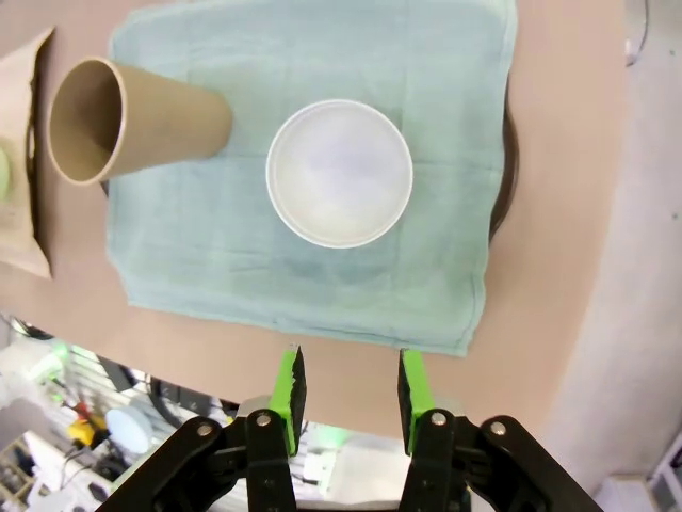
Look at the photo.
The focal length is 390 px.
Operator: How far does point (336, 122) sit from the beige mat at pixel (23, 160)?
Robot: 42.6 cm
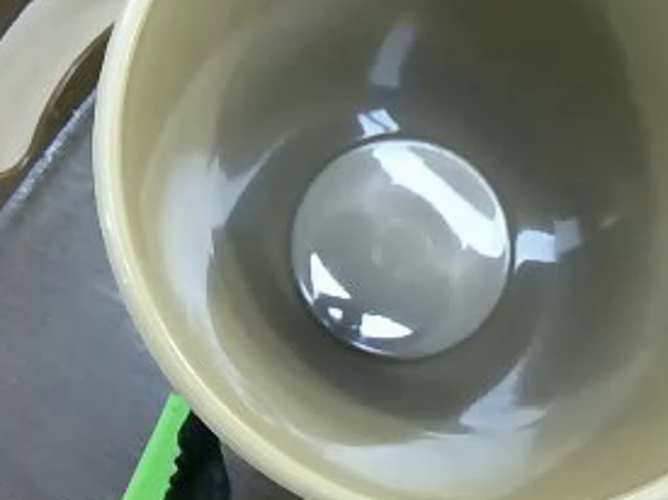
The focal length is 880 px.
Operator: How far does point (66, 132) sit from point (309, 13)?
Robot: 15.2 cm
